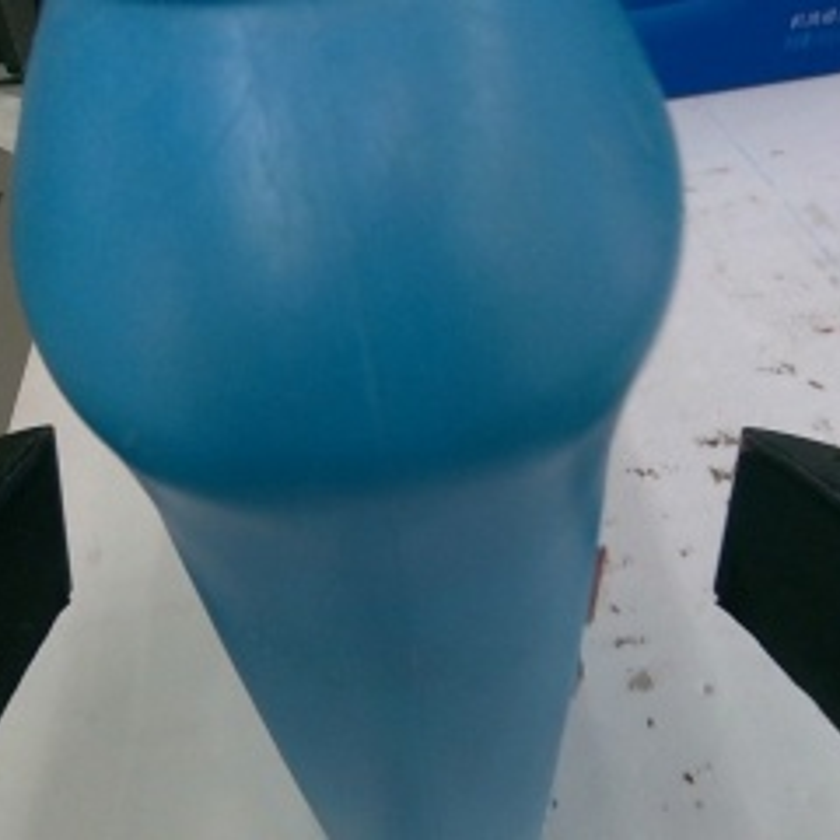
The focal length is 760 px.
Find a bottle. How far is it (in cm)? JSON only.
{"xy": [351, 211], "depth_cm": 4.3}
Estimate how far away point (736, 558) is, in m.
0.10
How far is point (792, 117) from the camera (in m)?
0.33
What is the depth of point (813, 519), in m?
0.08
